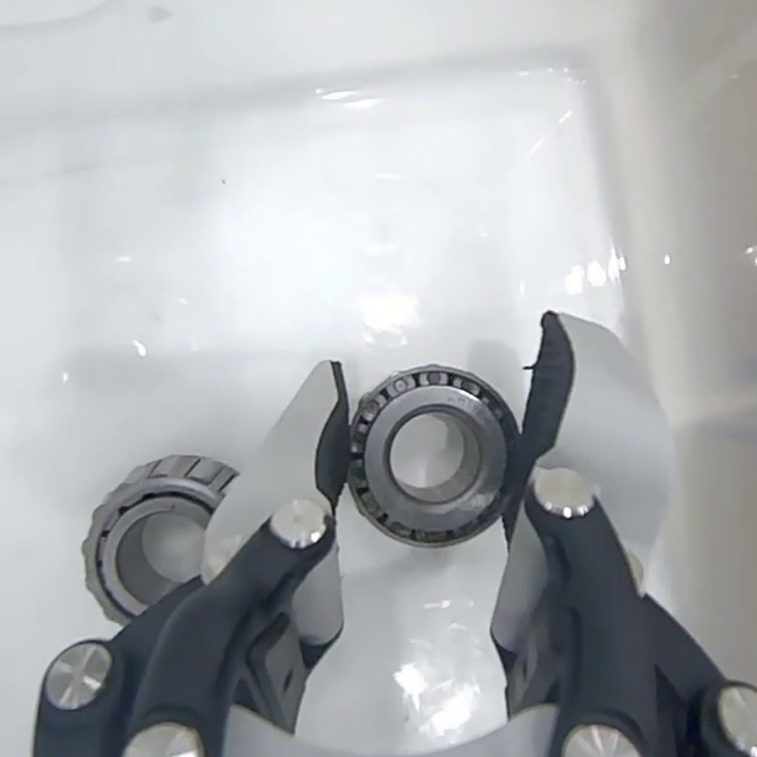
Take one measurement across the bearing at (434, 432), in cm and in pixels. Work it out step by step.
Physical size ≈ 3.8 cm
Opposite edges: (414, 546), (446, 367)
Size in the image = sqrt((446 - 414)^2 + (546 - 367)^2) = 182 px
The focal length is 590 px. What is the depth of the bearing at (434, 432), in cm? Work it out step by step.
Depth = focal length * physical size / size in the image = 590 * 3.8 / 182 = 12.3 cm
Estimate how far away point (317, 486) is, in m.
0.094
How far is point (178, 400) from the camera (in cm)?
13.3
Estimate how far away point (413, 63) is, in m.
0.137
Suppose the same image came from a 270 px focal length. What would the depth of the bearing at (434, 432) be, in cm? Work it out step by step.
Depth = focal length * physical size / size in the image = 270 * 3.8 / 182 = 5.6 cm
